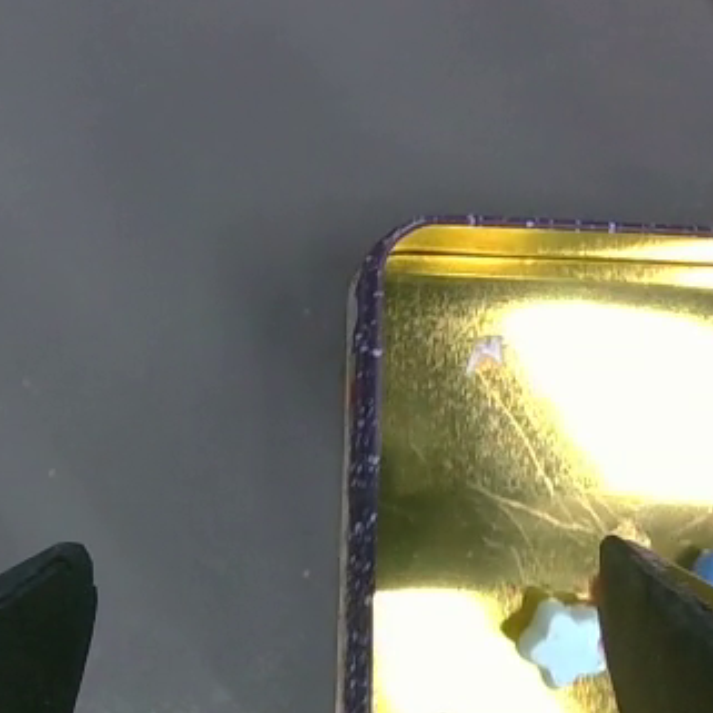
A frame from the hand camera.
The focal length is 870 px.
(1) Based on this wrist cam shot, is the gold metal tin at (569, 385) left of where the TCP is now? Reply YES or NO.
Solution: NO.
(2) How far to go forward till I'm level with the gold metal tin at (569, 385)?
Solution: 8.3 centimetres.
